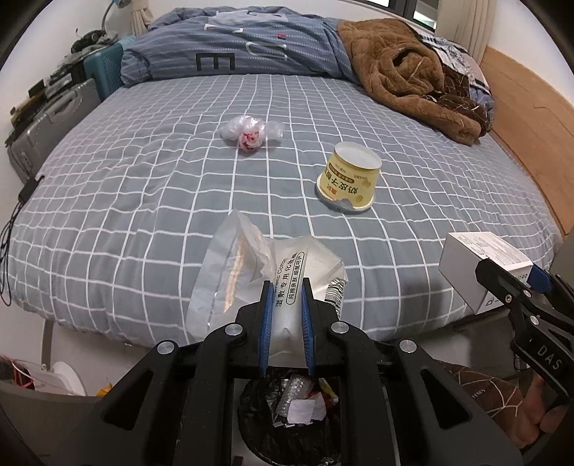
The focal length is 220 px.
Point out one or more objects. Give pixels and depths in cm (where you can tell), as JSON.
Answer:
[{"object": "yellow cup", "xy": [349, 179], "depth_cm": 25.4}, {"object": "blue striped duvet", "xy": [250, 47], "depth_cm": 58.5}, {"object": "crumpled white plastic wrapper", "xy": [258, 269]}, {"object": "grey checked sheet", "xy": [143, 186], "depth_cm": 28.0}, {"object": "box", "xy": [462, 263], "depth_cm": 13.5}, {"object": "black trash bin", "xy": [287, 405], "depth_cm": 46.3}]

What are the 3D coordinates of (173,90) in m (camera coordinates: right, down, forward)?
(-0.383, -0.498, 0.564)

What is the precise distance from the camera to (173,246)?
22.4 centimetres

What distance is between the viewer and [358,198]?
272mm

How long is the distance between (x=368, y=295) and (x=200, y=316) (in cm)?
17.7

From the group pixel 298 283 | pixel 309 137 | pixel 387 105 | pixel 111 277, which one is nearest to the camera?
pixel 298 283

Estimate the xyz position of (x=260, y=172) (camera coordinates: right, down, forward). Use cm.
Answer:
(-3.6, -9.3, 31.5)

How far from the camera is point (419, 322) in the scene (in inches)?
8.88

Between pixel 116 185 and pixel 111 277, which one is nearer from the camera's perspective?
pixel 111 277

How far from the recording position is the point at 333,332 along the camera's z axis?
7.4 cm

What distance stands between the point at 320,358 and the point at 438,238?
29.8 cm

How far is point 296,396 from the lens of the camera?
0.479 m

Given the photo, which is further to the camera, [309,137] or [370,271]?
[309,137]

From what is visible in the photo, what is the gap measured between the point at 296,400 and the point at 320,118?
70.7 centimetres

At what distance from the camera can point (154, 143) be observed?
13.62 inches

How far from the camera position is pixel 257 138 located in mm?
319

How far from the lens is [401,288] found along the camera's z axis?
22.9cm
